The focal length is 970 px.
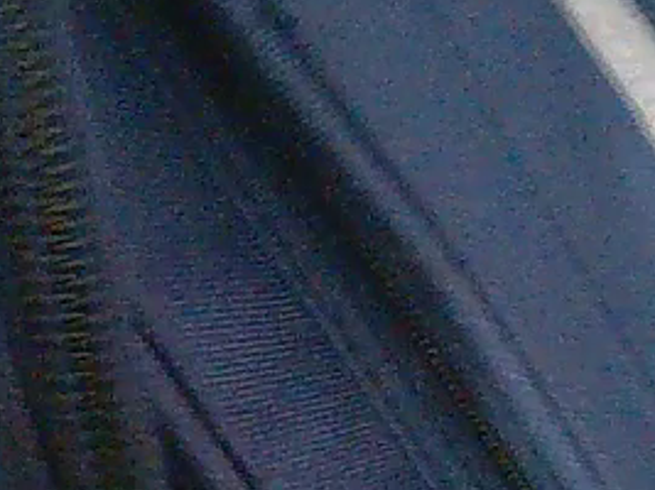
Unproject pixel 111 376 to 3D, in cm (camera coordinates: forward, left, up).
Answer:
(8.4, 1.9, -1.2)

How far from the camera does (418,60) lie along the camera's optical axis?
0.388 ft

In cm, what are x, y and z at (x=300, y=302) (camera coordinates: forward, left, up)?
(11.7, 0.3, -0.7)

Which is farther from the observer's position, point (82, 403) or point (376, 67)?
point (376, 67)

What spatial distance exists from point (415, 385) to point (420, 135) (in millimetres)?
31

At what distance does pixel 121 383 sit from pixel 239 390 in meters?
0.028

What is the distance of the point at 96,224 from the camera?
8.4 centimetres

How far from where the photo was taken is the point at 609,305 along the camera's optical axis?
14.2 centimetres

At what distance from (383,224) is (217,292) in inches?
0.81

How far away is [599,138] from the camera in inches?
5.59

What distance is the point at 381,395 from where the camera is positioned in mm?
123

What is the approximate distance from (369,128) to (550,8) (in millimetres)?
41

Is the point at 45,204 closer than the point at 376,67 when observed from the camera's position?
Yes

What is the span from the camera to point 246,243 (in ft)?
0.370

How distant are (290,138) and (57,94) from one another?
1.26 inches

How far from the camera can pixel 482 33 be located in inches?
5.01

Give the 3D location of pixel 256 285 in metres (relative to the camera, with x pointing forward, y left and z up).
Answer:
(0.113, 0.008, -0.005)

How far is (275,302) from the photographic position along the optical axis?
0.115 m

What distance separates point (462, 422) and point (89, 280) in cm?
6.1

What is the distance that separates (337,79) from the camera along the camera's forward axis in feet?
0.359
